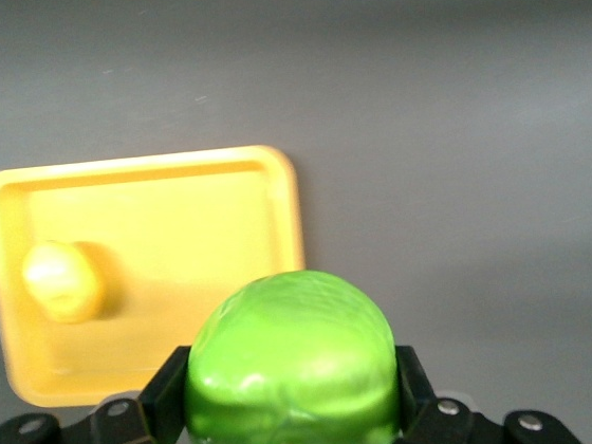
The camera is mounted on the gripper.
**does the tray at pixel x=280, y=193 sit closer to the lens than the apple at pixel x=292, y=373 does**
Nope

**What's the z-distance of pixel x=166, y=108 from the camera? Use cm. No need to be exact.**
Its depth is about 44 cm.

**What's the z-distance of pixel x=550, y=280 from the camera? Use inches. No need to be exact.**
It's about 17 in away.

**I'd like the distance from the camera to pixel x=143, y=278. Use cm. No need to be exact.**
Roughly 46 cm from the viewpoint.

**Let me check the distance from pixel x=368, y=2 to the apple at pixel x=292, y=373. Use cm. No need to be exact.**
Around 40 cm.

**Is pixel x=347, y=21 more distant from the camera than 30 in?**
Nope

